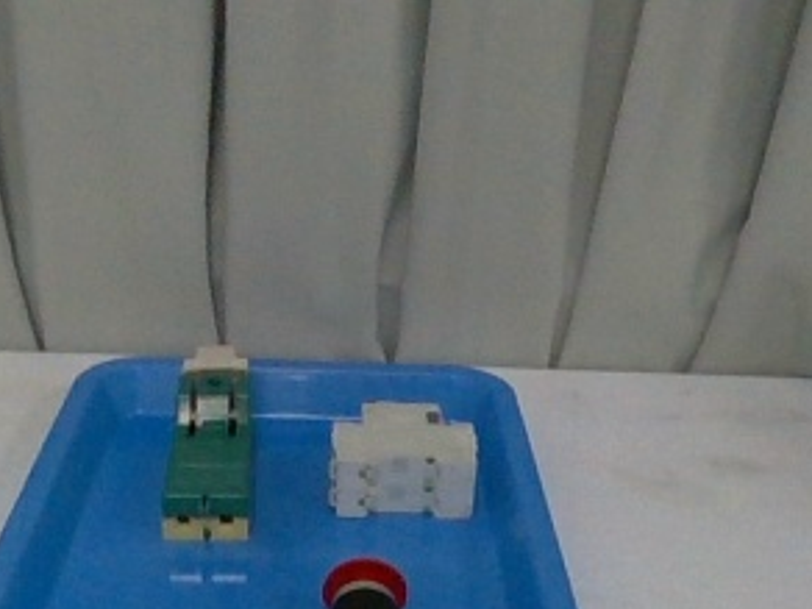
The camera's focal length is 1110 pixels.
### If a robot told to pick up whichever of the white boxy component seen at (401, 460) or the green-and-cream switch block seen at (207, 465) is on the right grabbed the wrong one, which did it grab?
the green-and-cream switch block

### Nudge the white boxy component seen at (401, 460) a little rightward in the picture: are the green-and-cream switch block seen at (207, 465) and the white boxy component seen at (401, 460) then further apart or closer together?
further apart

